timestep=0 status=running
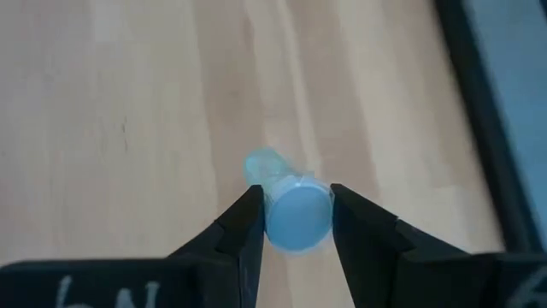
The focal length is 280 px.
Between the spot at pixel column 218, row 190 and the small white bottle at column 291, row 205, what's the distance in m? 0.158 m.
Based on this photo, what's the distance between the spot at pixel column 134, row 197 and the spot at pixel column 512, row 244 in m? 0.333 m.
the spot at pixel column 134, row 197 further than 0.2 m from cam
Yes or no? Yes.
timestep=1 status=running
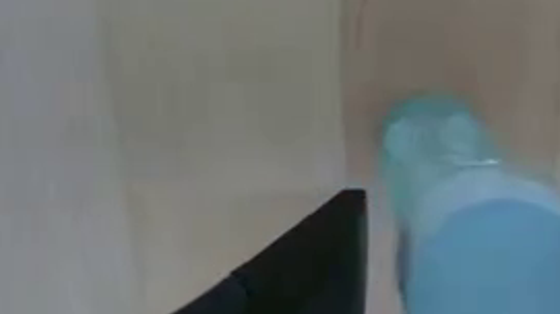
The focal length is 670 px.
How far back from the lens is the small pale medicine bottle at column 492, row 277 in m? 0.090 m.
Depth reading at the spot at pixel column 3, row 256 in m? 0.155 m.
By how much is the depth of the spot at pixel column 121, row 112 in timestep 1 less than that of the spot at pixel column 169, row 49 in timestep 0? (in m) 0.119 m.
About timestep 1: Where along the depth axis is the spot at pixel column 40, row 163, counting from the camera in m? 0.148 m.
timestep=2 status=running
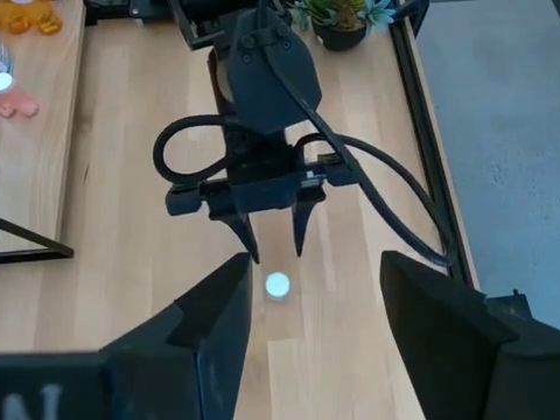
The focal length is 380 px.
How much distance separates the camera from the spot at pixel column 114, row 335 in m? 0.460 m.
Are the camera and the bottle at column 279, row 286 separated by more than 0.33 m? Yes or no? Yes.
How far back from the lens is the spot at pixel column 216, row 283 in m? 0.083 m.
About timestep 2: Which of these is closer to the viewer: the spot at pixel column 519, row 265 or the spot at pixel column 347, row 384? The spot at pixel column 347, row 384.
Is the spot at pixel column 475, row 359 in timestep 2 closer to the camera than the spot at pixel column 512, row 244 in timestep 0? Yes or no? Yes.
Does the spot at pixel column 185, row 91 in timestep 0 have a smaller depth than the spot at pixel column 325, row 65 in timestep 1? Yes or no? No.
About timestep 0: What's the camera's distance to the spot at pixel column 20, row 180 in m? 0.236 m.
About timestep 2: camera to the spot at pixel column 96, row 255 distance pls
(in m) 0.494 m.
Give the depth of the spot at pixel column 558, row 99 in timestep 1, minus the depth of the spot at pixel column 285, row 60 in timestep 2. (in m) -0.105 m.
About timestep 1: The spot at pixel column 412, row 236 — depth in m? 0.093 m.
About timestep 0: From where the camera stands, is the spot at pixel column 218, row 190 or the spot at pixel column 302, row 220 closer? The spot at pixel column 302, row 220.
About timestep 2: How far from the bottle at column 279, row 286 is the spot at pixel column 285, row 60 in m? 0.294 m.
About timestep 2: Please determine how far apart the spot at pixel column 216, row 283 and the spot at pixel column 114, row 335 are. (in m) 0.444 m.
